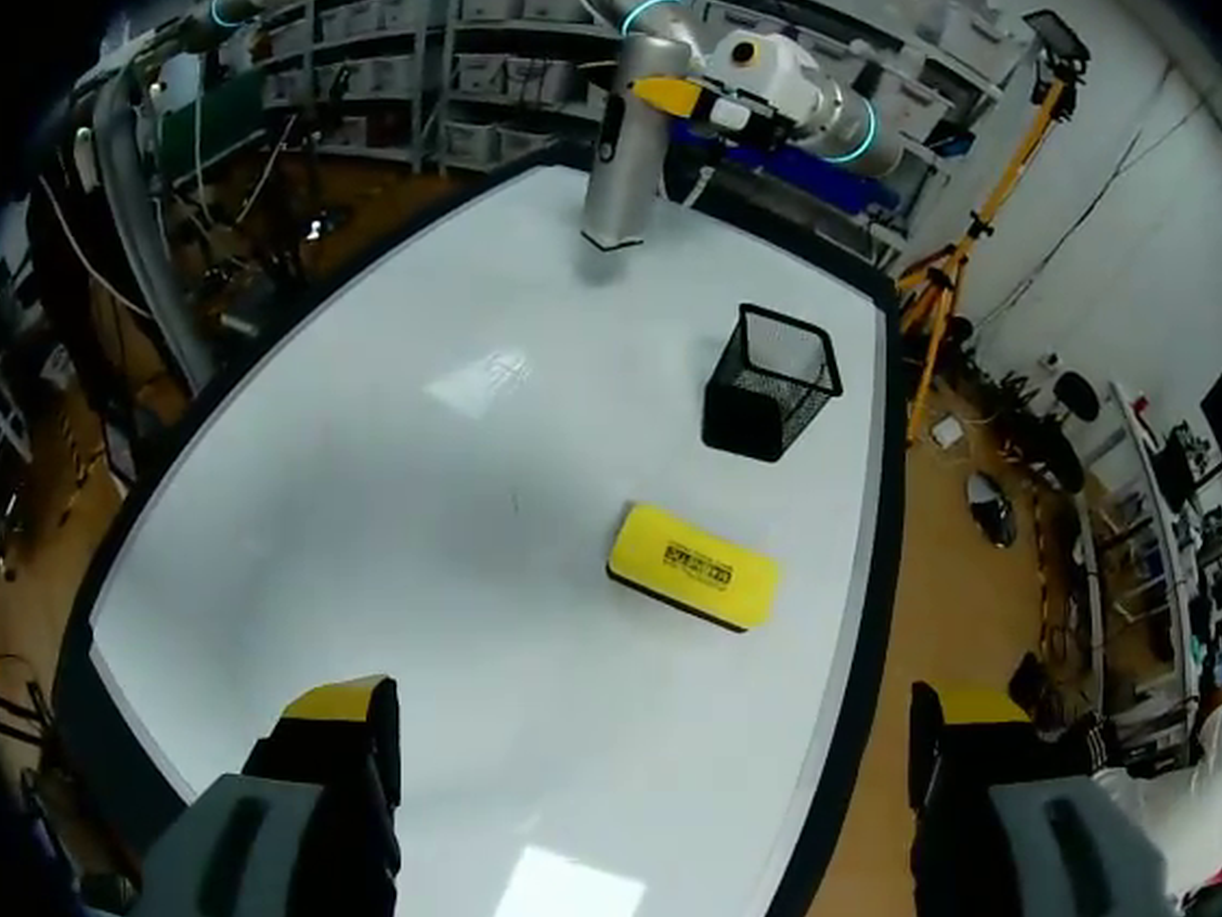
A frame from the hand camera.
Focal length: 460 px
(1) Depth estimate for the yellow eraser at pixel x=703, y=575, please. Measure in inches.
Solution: The depth is 11.4in.
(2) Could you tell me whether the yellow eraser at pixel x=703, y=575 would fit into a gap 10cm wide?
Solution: yes
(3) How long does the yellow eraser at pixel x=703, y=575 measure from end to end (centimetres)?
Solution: It comes to about 11.0cm.
